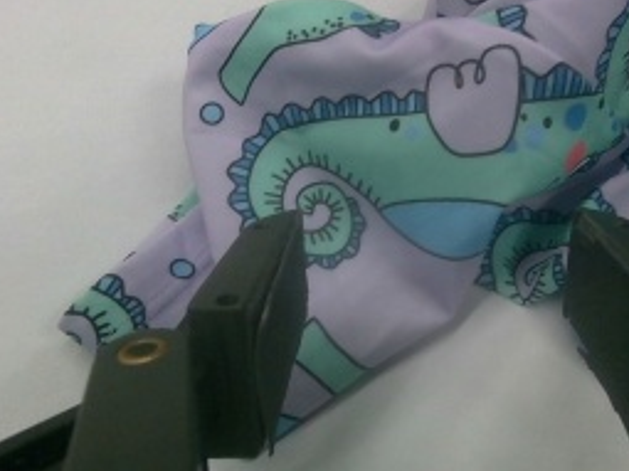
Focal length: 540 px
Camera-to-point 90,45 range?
0.195 meters
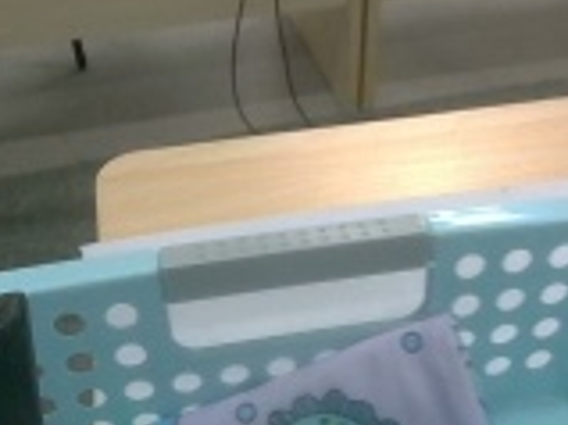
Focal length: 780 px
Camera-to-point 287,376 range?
0.243 meters
